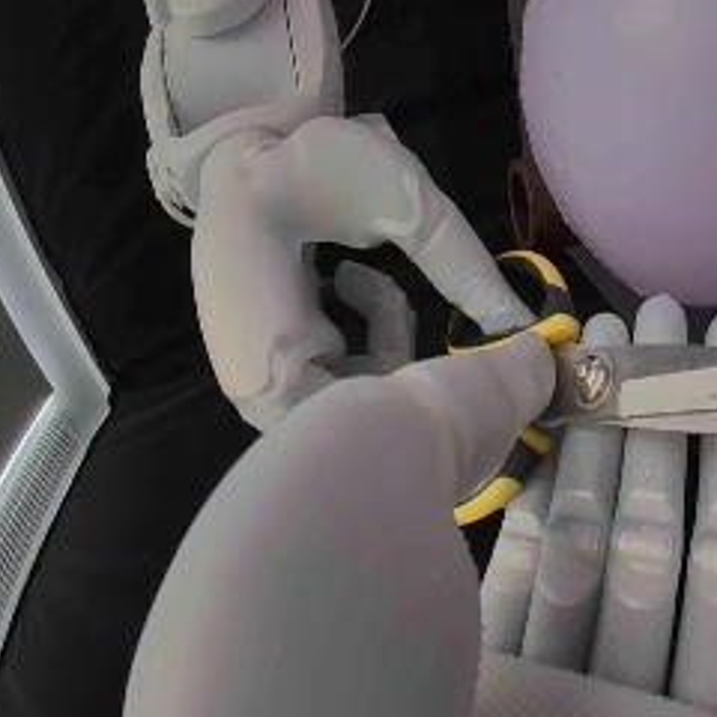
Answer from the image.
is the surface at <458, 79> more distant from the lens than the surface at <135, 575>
Yep
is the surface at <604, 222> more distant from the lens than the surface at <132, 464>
Nope
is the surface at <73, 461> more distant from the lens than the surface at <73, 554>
Yep
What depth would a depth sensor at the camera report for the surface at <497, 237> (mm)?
About 1178 mm
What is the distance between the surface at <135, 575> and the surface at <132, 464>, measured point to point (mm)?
About 419 mm
